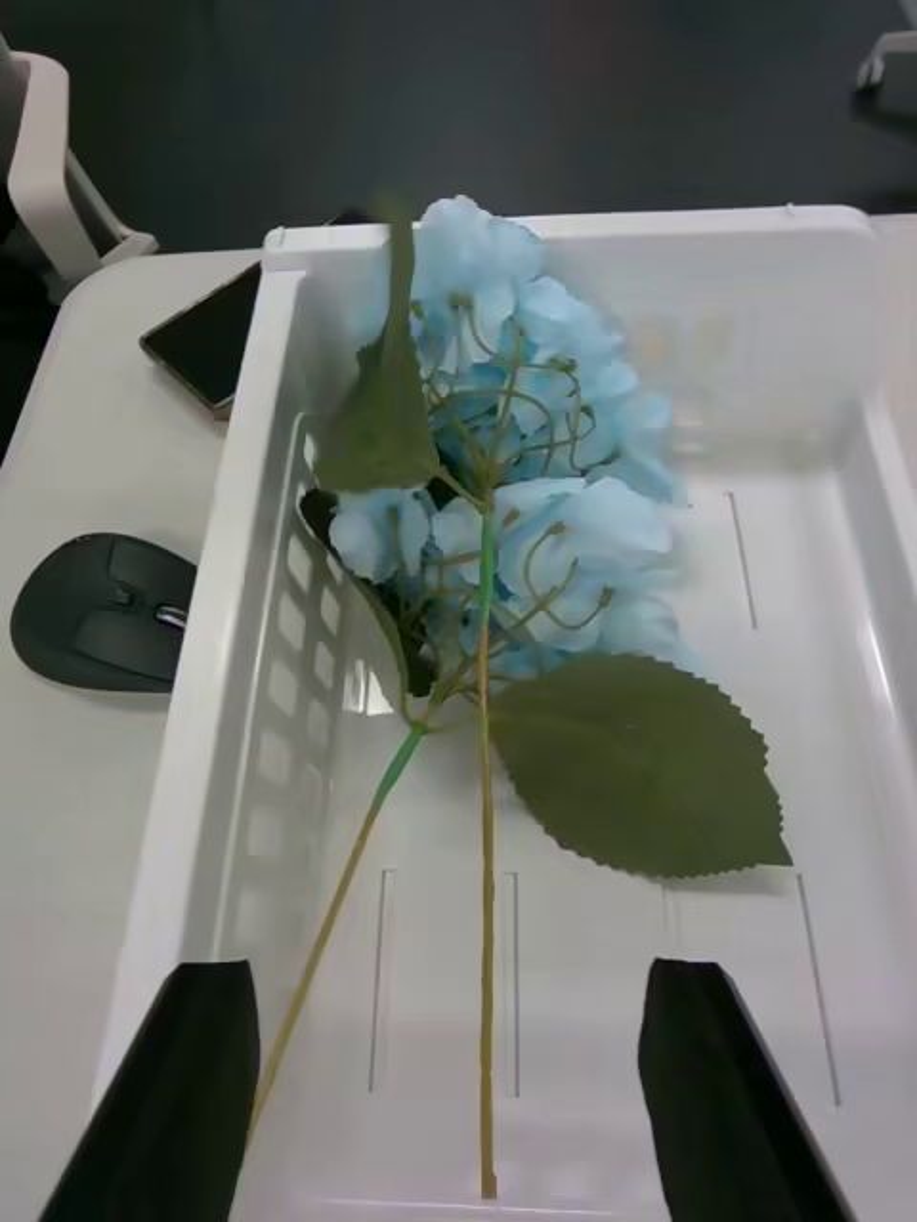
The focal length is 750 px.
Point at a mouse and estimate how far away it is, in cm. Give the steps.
Position in the image: (104, 606)
Edge pixels: (84, 687), (115, 536)
Size in the image = sqrt((115 - 84)^2 + (687 - 536)^2) = 154 px
True size: about 7.1 cm
Depth = focal length * true size / size in the image = 750 * 7.1 / 154 = 34.6 cm
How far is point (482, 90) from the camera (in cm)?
200.0
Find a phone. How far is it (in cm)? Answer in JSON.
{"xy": [199, 335], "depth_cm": 44.2}
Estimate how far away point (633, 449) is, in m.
0.294
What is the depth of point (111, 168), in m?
1.963
